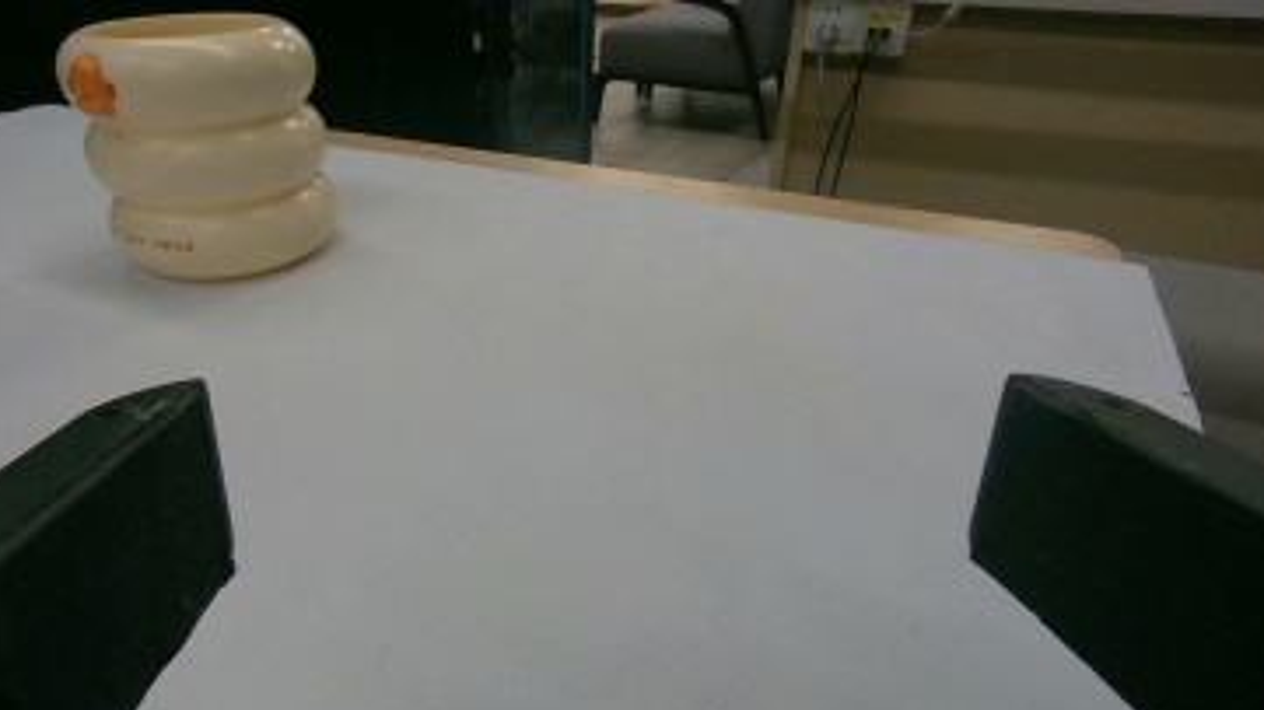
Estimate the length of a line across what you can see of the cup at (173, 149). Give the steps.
Physical span ≈ 9.9 cm
Edge pixels: (89, 162), (324, 127)
Span in pixels = √((324 − 89)² + (162 − 127)²) = 238 px
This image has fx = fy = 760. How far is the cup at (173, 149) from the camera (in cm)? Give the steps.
Distance from the camera = focal length × physical span / span in pixels = 760 × 9.9 / 238 = 31.6 cm
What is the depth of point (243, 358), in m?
0.285
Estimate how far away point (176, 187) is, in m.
0.313
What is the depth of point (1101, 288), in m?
0.326
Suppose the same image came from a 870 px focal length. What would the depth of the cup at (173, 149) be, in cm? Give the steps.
Distance from the camera = focal length × physical span / span in pixels = 870 × 9.9 / 238 = 36.2 cm
